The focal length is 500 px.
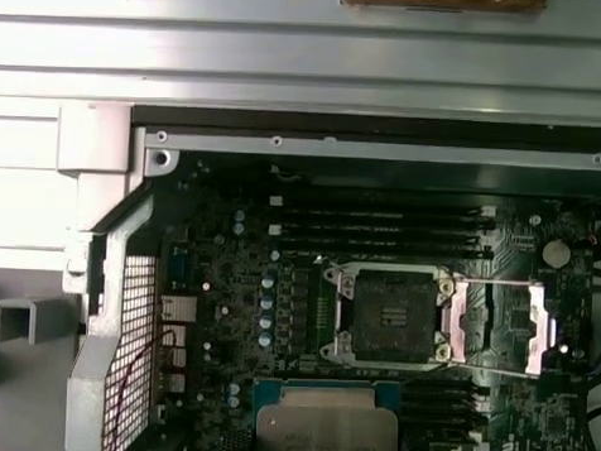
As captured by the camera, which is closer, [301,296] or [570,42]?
[301,296]

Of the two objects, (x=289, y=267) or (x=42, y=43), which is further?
(x=42, y=43)

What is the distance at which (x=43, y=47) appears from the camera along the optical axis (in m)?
0.398

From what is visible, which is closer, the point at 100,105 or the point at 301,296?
the point at 100,105

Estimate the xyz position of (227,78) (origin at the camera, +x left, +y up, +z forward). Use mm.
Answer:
(56, 113, 395)

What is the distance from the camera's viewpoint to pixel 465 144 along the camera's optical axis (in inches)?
8.58

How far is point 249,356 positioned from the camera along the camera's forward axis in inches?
14.05

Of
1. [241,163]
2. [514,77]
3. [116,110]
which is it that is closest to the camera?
[116,110]

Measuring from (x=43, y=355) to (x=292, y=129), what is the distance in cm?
28.4

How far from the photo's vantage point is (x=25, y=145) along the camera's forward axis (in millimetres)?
392

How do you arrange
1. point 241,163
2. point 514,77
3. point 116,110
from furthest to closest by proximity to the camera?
1. point 514,77
2. point 241,163
3. point 116,110

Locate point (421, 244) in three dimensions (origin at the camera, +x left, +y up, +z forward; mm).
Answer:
(-86, -14, 360)

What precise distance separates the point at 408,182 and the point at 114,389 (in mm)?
217

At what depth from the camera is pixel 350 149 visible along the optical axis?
0.217 m

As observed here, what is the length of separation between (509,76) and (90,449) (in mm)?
380

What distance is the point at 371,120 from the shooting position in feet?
0.709

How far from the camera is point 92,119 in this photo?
21.7cm

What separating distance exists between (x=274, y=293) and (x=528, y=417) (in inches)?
8.04

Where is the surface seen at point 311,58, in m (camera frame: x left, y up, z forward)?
(-0.008, 0.129, 0.397)

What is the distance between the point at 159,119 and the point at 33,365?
261mm

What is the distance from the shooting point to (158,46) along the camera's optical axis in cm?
39.7

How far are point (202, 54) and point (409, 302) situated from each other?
246 millimetres

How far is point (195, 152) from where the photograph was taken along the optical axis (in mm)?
221
